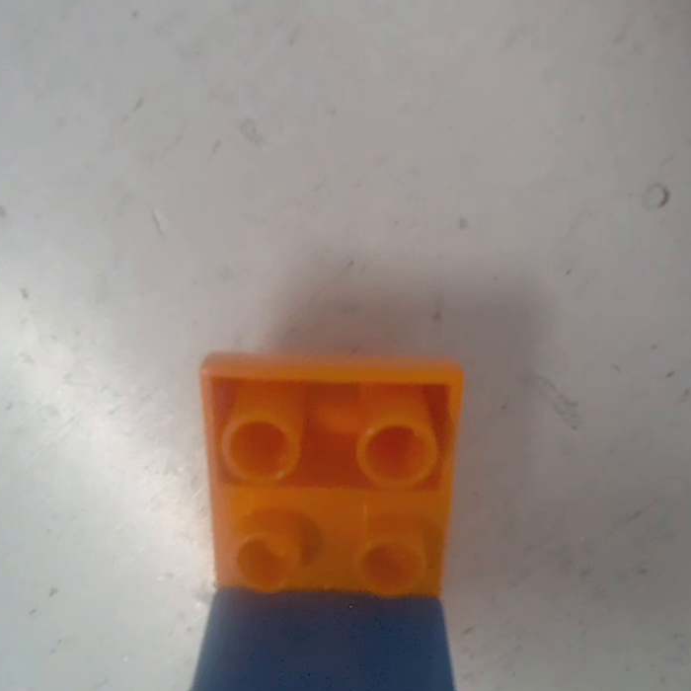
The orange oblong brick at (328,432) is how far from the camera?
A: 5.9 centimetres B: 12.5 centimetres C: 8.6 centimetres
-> C
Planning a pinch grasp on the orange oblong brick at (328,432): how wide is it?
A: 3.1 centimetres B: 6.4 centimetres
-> A
